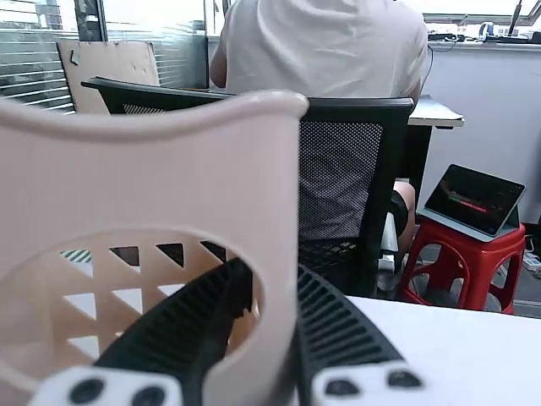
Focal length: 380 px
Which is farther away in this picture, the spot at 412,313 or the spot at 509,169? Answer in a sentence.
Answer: Between the spot at 412,313 and the spot at 509,169, the more distant from the lens is the spot at 509,169.
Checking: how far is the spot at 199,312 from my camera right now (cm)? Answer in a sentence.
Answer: The range from the camera to the spot at 199,312 is 10.0cm.
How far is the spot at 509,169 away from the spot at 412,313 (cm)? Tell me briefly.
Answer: Straight-line distance, the spot at 509,169 to the spot at 412,313: 155.4cm.
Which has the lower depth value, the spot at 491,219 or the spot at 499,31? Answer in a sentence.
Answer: Between the spot at 491,219 and the spot at 499,31, the lens is nearest to the spot at 491,219.
